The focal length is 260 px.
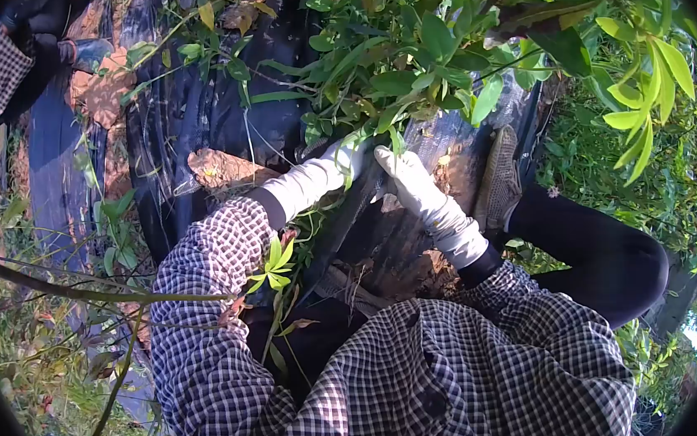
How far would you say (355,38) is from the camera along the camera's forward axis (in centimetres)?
20.4

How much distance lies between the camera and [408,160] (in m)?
0.350

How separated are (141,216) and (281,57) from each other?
0.433 metres

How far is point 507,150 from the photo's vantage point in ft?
1.408

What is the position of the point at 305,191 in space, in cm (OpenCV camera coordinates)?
(-5.4, -3.4, 32.4)

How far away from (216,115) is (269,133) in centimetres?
13.6

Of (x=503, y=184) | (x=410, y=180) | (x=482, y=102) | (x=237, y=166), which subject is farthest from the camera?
(x=503, y=184)

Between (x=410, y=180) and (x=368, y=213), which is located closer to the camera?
(x=410, y=180)

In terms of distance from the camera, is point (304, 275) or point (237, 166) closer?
point (237, 166)

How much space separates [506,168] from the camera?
1.482 feet

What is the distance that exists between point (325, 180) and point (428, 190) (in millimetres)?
142

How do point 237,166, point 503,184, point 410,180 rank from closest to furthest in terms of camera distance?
point 410,180, point 237,166, point 503,184

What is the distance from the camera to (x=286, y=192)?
1.021 ft

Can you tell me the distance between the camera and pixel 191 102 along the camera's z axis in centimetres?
38.1

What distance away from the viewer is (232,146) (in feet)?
1.478

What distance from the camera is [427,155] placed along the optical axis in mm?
455

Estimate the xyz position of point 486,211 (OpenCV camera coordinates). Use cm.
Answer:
(30.6, -1.2, 50.9)

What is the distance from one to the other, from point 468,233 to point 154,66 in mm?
721

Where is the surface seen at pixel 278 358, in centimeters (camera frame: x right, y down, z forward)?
(-7.2, 14.8, 23.2)

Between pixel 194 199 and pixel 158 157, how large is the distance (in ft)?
0.462

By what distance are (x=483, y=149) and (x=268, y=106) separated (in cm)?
42.9

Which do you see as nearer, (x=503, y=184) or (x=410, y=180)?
(x=410, y=180)

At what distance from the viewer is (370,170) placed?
37.1cm
